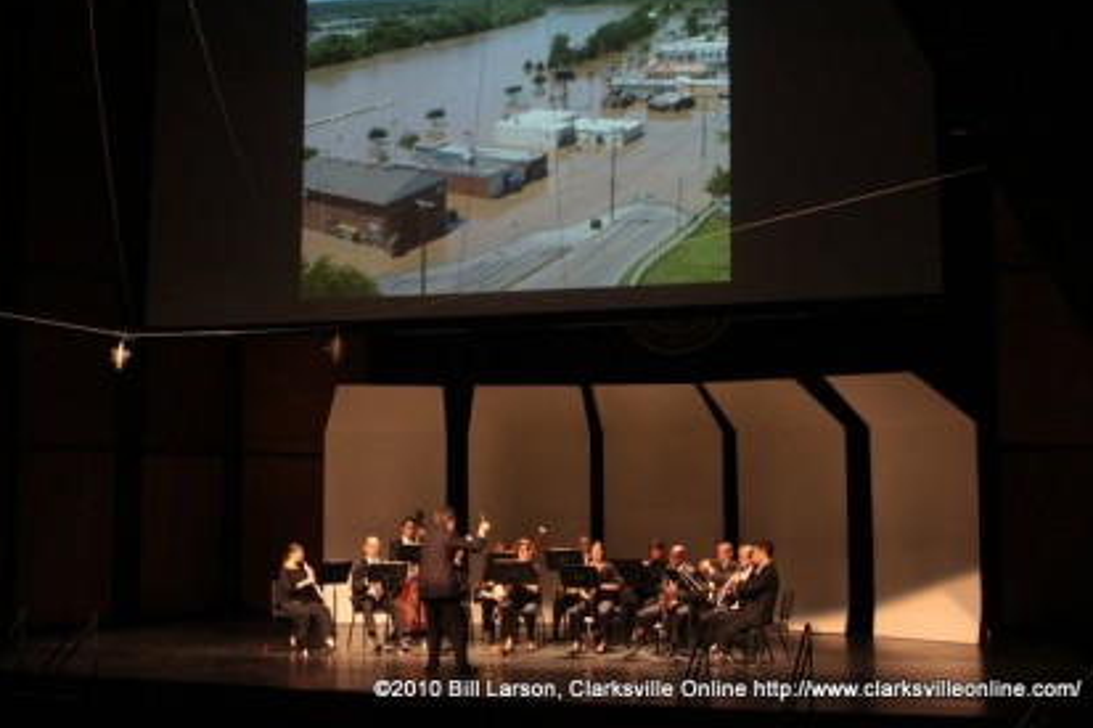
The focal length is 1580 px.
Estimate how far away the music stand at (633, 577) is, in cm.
1182.0
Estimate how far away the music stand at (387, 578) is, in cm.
1185.2
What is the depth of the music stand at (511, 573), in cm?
1172.7
